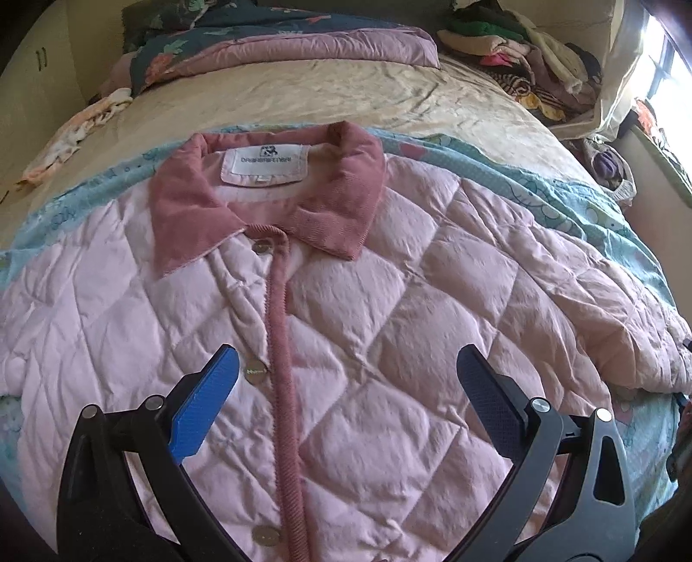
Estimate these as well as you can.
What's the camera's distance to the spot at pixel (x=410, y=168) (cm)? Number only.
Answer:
24
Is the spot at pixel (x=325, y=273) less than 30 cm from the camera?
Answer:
Yes
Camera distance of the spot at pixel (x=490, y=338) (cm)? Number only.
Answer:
16
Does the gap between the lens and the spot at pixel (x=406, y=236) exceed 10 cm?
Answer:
Yes
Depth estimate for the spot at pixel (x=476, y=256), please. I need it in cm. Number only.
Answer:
19
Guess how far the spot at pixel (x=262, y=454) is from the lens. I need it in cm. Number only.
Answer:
11
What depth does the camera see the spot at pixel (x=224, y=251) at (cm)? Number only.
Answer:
18
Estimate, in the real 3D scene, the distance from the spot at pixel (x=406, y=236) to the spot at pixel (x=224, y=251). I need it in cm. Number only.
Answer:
14
